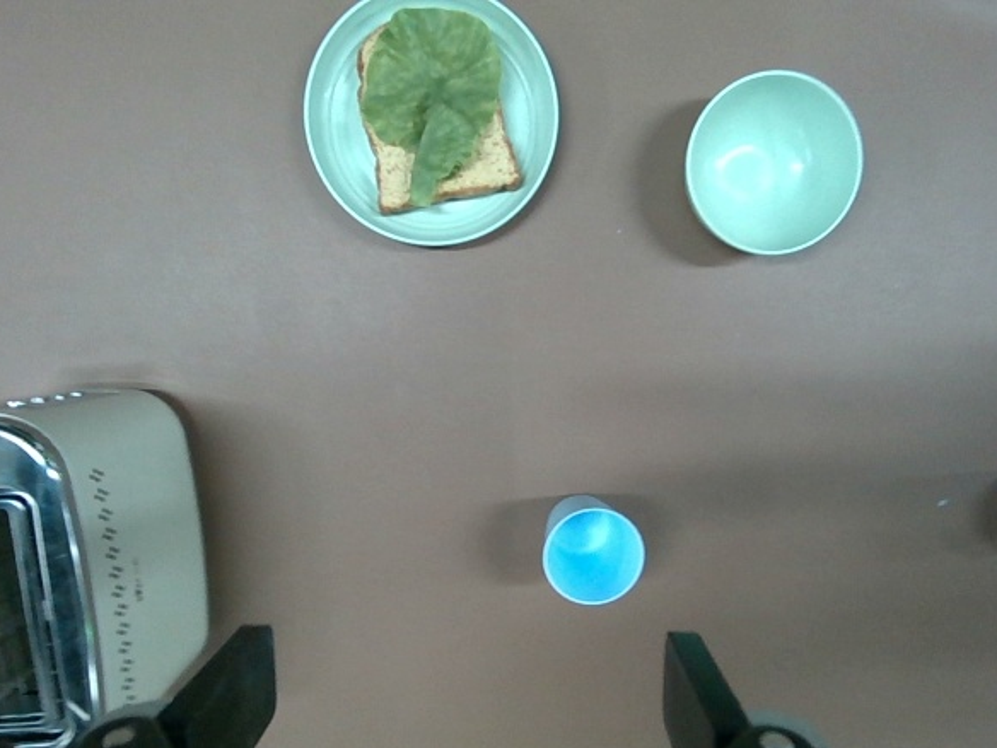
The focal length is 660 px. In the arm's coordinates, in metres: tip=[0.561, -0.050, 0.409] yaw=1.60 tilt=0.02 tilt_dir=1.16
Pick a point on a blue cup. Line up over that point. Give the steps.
Blue cup: at (593, 559)
Going straight down, the gripper lands at: (491, 442)
Error right in the picture ≈ 0.086 m
Error up in the picture ≈ -0.102 m
Picture right, in the arm's axes = (cos(yaw), sin(yaw)) = (cos(1.60), sin(1.60)) = (-0.029, 1.000)
Picture up, in the arm's axes = (-sin(yaw), cos(yaw)) = (-1.000, -0.029)
Move = error right × picture right + error up × picture up = 0.086 × (-0.029, 1.000) + (-0.102) × (-1.000, -0.029) = (0.100, 0.089) m
Goal = tip + move = (0.561, -0.050) + (0.100, 0.089) = (0.661, 0.039) m
Length of the move = √(0.100² + 0.089²) = 0.134 m
Lined up before moving (within 0.02 m)? 0.134 ≥ 0.02, so no
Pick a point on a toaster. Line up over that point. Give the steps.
Toaster: at (84, 581)
Going straight down, the gripper lands at: (491, 442)
Error right in the picture ≈ -0.250 m
Error up in the picture ≈ -0.058 m
Picture right, in the arm's axes = (cos(yaw), sin(yaw)) = (cos(1.60), sin(1.60)) = (-0.029, 1.000)
Picture up, in the arm's axes = (-sin(yaw), cos(yaw)) = (-1.000, -0.029)
Move = error right × picture right + error up × picture up = -0.250 × (-0.029, 1.000) + (-0.058) × (-1.000, -0.029) = (0.065, -0.248) m
Goal = tip + move = (0.561, -0.050) + (0.065, -0.248) = (0.626, -0.298) m
Length of the move = √(0.065² + (-0.248)²) = 0.256 m
Lined up before moving (within 0.02 m)? 0.256 ≥ 0.02, so no
